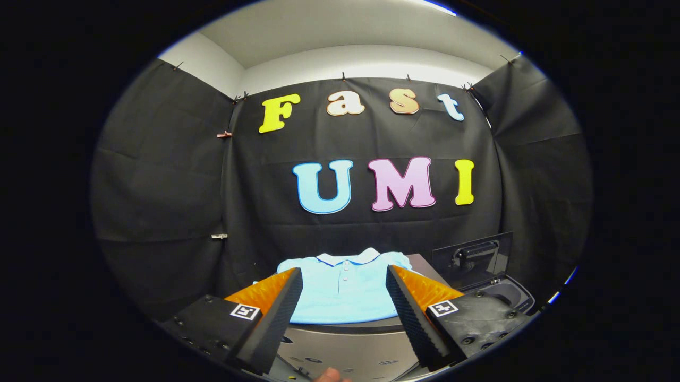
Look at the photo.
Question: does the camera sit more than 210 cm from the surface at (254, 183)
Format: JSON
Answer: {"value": false}

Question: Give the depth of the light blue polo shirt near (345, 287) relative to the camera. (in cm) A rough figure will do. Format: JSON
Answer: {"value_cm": 27}

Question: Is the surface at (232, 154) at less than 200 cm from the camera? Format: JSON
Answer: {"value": true}

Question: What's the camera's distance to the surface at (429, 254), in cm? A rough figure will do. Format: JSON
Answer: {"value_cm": 90}

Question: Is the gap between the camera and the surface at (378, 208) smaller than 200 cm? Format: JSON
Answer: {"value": true}

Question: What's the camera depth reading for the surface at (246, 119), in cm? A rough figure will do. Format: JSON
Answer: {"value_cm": 92}

